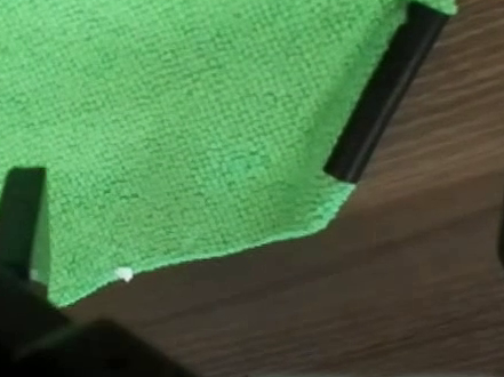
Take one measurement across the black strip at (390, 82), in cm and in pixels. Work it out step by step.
Physical size ≈ 5.3 cm
Edge pixels: (338, 179), (431, 8)
Apparent size = √((431 - 338)² + (179 - 8)²) = 195 px
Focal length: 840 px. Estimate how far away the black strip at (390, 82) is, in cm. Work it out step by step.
Depth = focal length × physical size / apparent size = 840 × 5.3 / 195 = 22.8 cm
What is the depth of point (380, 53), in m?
0.234
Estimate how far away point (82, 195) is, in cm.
25.4
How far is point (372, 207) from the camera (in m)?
0.254
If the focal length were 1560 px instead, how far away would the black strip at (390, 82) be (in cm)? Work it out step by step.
Depth = focal length × physical size / apparent size = 1560 × 5.3 / 195 = 42.4 cm
